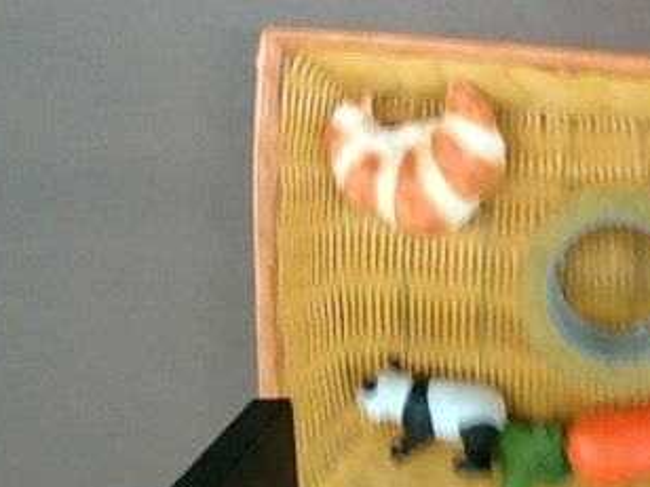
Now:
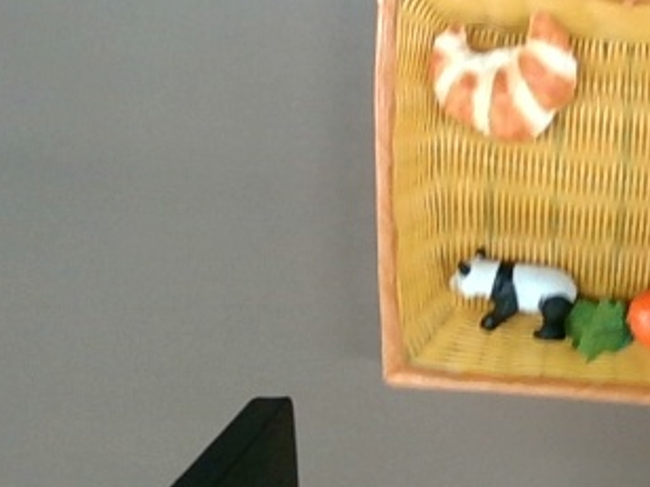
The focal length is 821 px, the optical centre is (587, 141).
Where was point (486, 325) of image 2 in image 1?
[397, 454]
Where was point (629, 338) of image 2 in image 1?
[569, 473]
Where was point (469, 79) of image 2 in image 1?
[372, 161]
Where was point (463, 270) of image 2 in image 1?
[368, 388]
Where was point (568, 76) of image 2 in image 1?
[493, 159]
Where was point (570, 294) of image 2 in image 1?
[498, 418]
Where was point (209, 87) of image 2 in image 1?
[73, 160]
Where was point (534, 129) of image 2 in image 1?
[452, 221]
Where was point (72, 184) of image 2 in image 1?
out of view
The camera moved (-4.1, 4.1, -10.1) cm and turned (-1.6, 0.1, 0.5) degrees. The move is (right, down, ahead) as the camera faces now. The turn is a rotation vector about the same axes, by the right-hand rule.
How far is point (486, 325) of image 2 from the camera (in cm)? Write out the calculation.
Same point in image 1: (397, 454)
Lens distortion: small
Without the rotation = (397, 454) rotated by (1.6, -0.1, -0.5) degrees = (400, 430)
Disparity in y = 430 − 325 = 105 px
Pixels from centre = 430 − 141 = 289 px
Depth = (focal length × move down − pixels from centre × move ahead) / disparity = (821 × 4.1 − 289 × (-10.1)) / 105 = (3366.1 − (-2918.9)) / 105 = 6285 / 105 = 59.9 cm
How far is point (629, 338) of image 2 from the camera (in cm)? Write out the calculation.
Same point in image 1: (569, 473)
Lens distortion: small
Without the rotation = (569, 473) rotated by (1.6, -0.1, -0.5) degrees = (571, 447)
Disparity in y = 447 − 338 = 109 px
Pixels from centre = 447 − 141 = 306 px
Depth = (focal length × move down − pixels from centre × move ahead) / disparity = (821 × 4.1 − 306 × (-10.1)) / 109 = (3366.1 − (-3090.6)) / 109 = 6456.7 / 109 = 59.2 cm
